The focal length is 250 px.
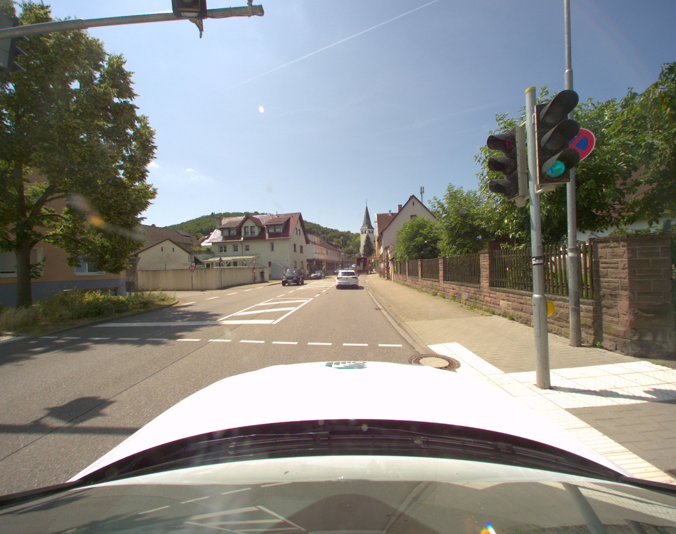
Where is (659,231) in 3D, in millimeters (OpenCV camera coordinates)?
(5304, -563, 4241)

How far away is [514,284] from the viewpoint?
646 centimetres

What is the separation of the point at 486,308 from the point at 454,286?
237cm

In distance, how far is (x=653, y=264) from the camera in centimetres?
369

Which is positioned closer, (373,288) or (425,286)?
(425,286)

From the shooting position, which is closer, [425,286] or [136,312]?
[136,312]

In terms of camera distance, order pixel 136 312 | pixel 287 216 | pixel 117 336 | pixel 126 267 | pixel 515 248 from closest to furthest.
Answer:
pixel 117 336, pixel 515 248, pixel 136 312, pixel 126 267, pixel 287 216

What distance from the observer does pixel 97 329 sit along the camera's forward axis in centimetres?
676

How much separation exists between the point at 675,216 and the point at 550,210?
1.91m

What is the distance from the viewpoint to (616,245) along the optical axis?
12.7 feet

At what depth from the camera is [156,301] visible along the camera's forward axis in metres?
12.2

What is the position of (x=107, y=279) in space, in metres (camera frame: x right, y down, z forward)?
(-14.87, 0.86, 15.95)

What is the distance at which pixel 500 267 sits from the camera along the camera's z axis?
22.8 feet

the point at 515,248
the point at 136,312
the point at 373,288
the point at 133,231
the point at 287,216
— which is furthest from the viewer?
the point at 287,216

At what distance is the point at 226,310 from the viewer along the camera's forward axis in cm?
964

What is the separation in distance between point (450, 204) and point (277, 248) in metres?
35.5

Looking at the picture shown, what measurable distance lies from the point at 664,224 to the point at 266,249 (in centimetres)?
4222

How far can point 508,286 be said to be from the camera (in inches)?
267

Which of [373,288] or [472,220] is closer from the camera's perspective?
[472,220]

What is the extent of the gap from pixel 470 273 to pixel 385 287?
9849 mm

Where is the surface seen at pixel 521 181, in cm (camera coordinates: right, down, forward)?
(235, -109, 331)

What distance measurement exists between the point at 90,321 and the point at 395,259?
69.1 feet

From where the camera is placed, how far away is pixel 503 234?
7619mm
